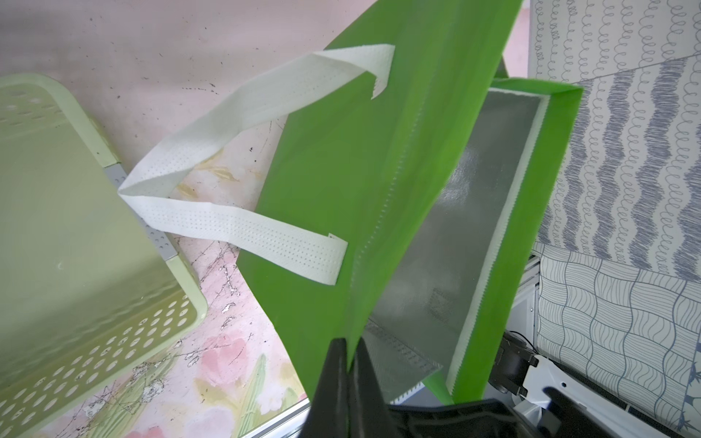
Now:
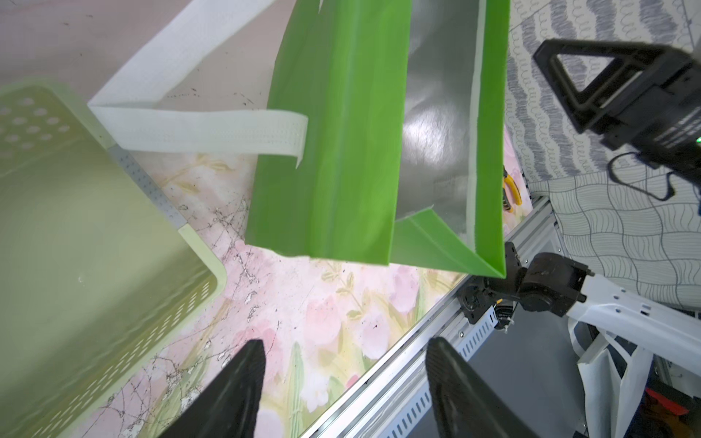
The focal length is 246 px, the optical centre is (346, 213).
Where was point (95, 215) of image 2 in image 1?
[82, 203]
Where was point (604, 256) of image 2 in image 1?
[569, 329]
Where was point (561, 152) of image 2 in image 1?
[567, 224]
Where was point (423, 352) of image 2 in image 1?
hidden
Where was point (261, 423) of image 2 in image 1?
[215, 417]
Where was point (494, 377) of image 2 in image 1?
hidden
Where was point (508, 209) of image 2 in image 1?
hidden
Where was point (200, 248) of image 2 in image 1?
[186, 281]
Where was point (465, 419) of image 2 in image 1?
on the gripper
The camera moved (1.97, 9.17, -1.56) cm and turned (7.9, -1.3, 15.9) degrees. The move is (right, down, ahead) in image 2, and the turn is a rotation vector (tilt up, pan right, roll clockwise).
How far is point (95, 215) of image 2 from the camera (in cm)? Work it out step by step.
Match in image 1: (82, 203)
Lens distortion: small
Without the rotation = (82, 203) rotated by (-7.9, 1.3, -15.9) degrees = (99, 309)
Parallax in y = 309 - 215 = 94 px
Pixels from centre = 309 - 213 = 96 px
Depth = (focal length * move down - pixels from centre * move ahead) / parallax = (246 * 9.17 - 96 * (-1.56)) / 94 = (2255.82 - (-149.76)) / 94 = 2405.58 / 94 = 25.6 cm
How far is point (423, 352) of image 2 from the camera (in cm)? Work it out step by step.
Match in image 1: hidden, so can't triangulate
Estimated depth ~ 42.7 cm
